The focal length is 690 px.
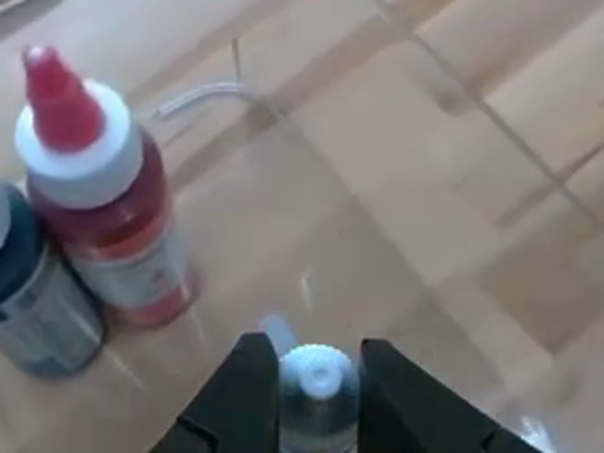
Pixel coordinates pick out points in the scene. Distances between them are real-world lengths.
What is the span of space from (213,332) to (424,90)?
5.15 inches

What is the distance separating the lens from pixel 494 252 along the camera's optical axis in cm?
25.3

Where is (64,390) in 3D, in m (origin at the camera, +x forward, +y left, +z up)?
(0.226, 0.080, -0.055)

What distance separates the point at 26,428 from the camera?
0.722ft

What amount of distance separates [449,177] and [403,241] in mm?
33

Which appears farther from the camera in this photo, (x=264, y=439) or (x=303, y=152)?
(x=303, y=152)

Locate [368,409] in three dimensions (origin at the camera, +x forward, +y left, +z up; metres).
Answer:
(0.087, -0.008, -0.023)

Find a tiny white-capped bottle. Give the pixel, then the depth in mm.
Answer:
(320, 396), 94 mm

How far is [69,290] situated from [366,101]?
14.5cm

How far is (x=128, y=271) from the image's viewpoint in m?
0.189

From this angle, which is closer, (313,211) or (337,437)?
(337,437)

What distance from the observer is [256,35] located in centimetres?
29.5

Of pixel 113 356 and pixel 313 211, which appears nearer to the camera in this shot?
pixel 113 356

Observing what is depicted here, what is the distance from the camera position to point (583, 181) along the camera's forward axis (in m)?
0.267

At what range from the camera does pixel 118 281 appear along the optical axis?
0.633ft

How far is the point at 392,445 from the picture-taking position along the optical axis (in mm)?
77

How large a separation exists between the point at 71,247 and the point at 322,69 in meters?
0.149

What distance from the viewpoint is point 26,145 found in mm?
155
